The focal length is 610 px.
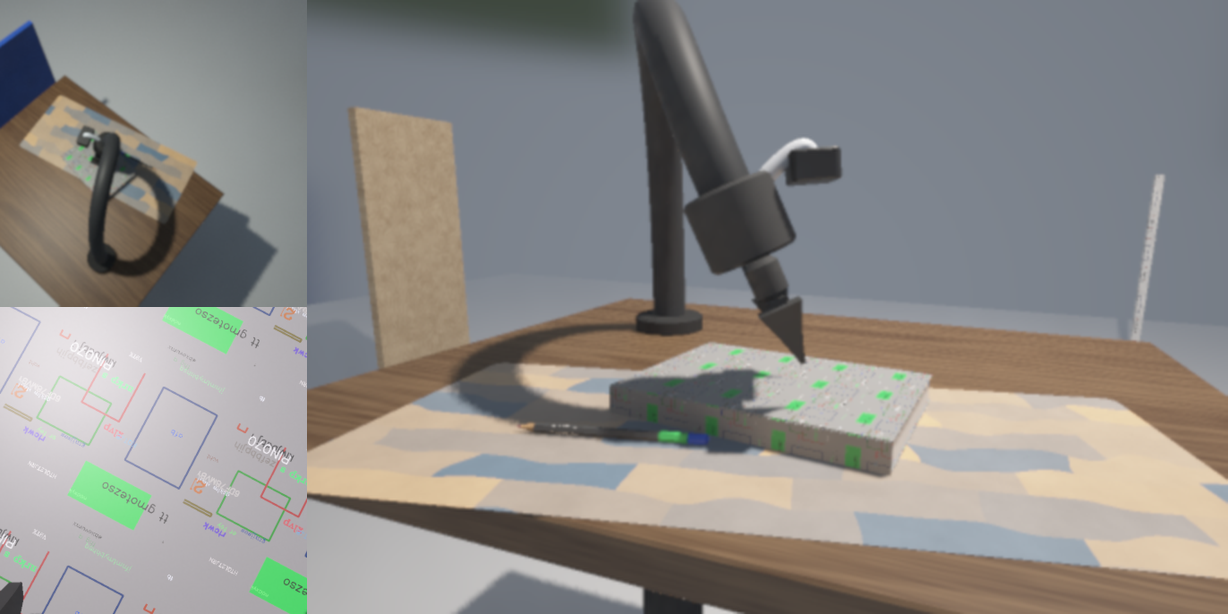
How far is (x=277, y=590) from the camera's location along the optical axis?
0.530 feet

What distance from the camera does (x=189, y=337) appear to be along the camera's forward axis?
168 millimetres

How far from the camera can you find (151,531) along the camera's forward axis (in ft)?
0.53

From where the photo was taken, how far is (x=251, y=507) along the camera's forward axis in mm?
164

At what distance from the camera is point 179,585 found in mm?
159

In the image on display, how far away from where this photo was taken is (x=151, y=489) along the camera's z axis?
16.2 centimetres

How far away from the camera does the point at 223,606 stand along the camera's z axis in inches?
6.29

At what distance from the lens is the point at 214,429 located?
0.17m
